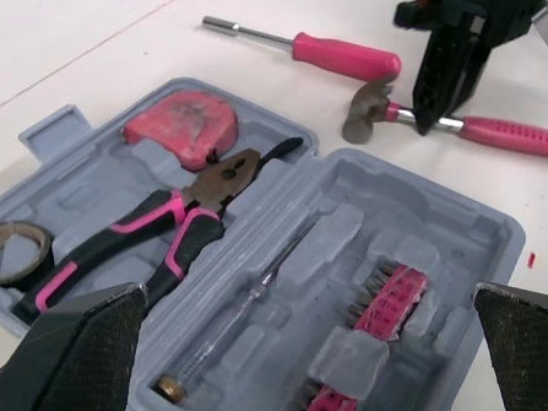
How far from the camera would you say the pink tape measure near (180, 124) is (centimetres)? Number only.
30.4
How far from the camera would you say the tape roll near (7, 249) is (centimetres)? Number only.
25.3
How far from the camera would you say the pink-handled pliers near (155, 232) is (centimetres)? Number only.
26.1
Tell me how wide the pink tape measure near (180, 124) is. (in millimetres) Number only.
61
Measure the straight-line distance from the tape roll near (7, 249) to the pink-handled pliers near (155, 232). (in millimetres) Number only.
77
